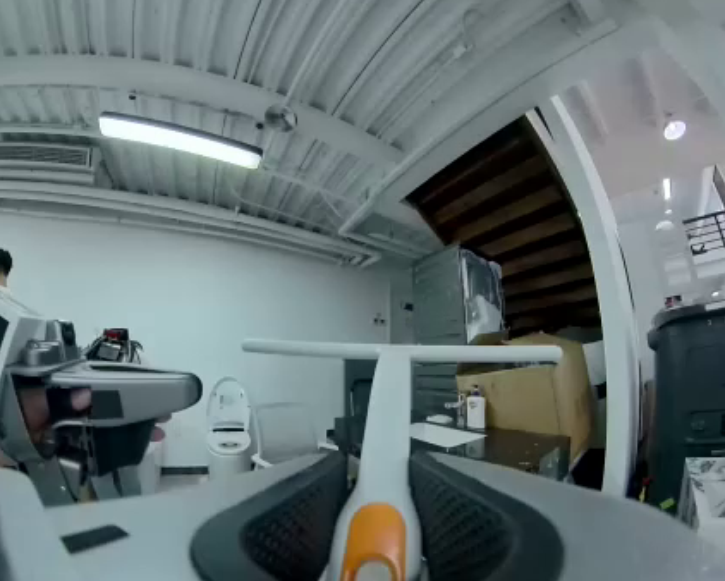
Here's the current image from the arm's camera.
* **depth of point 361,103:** 1.75 meters
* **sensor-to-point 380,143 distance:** 1.99 meters
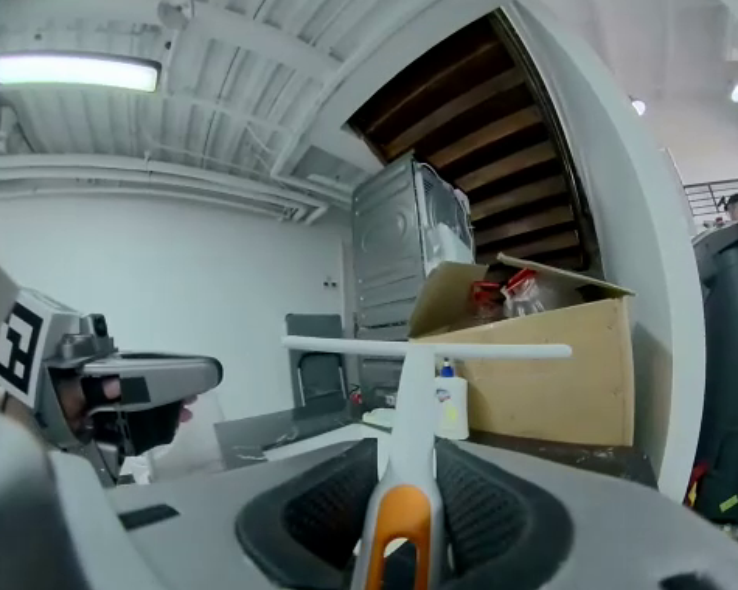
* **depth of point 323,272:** 2.93 meters
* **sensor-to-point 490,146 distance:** 1.43 meters
